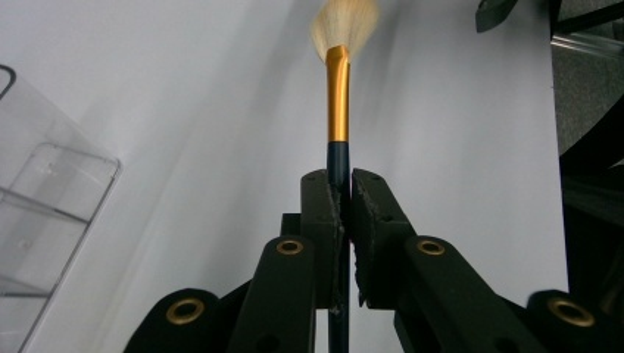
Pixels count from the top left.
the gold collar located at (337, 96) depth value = 0.094 m
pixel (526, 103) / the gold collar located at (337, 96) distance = 0.218 m
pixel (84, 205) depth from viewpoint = 0.181 m
